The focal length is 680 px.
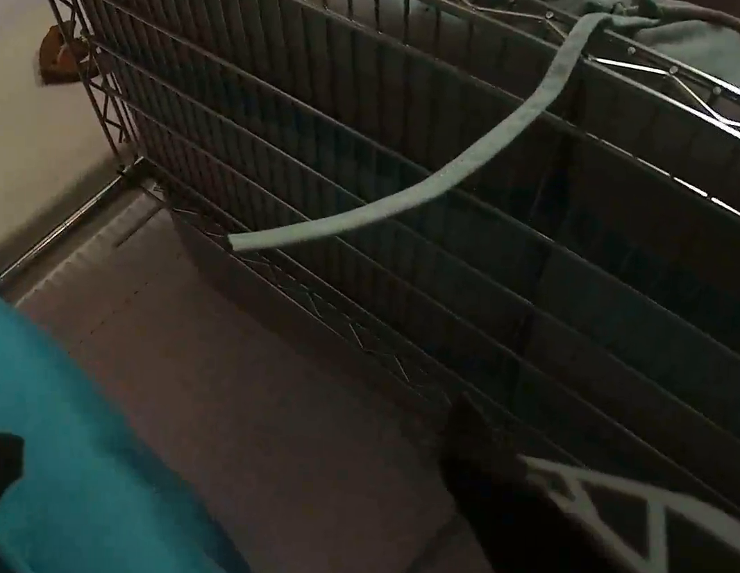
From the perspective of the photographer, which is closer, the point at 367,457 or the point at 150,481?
the point at 150,481

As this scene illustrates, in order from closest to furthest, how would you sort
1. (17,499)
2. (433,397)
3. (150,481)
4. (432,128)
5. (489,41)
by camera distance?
(17,499) < (150,481) < (489,41) < (432,128) < (433,397)

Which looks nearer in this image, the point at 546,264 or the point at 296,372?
the point at 546,264

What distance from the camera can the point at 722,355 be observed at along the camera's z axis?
40.9 cm

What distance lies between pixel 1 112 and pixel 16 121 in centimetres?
3.9

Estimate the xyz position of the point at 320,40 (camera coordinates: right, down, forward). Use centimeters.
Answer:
(-2.8, -16.2, 43.5)

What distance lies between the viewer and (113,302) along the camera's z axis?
0.907 m

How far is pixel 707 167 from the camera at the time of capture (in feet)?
1.060

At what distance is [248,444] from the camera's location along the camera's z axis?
31.80 inches

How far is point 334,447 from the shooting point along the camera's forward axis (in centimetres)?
81.1

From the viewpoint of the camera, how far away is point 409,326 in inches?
25.52

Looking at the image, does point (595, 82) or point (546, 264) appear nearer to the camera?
point (595, 82)

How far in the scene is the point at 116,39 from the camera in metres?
0.623

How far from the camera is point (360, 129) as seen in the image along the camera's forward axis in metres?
0.476

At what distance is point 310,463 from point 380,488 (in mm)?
86

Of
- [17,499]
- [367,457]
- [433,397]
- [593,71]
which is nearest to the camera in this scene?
[17,499]

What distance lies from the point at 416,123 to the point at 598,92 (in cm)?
13.3

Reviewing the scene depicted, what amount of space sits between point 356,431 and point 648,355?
1.419 feet

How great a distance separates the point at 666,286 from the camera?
1.312 feet

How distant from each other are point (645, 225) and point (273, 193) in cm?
35.2

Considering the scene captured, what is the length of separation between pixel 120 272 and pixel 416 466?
19.19 inches

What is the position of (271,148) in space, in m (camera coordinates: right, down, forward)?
(-0.080, -0.120, 0.569)

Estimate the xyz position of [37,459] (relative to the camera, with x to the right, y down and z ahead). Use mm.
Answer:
(-109, 59, 210)
